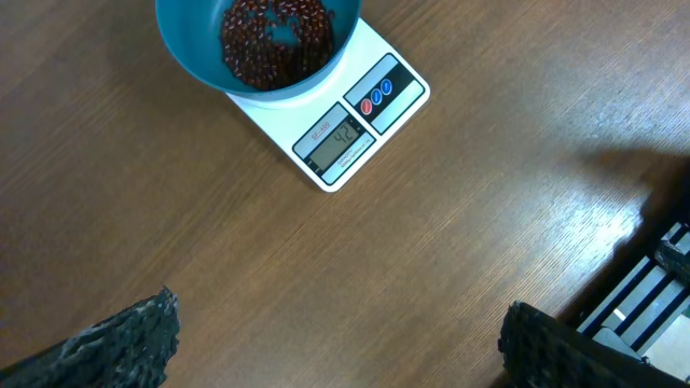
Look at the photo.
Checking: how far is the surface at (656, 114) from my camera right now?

36.9 centimetres, roughly.

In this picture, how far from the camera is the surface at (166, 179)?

Approximately 37.2 centimetres.

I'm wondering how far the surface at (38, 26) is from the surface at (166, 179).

The distance is about 23.3 centimetres.

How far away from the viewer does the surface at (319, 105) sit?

Approximately 35.2 centimetres.

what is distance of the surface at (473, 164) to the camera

Somewhere near 36.7 centimetres.

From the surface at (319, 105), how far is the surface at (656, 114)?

roughly 35.7 centimetres

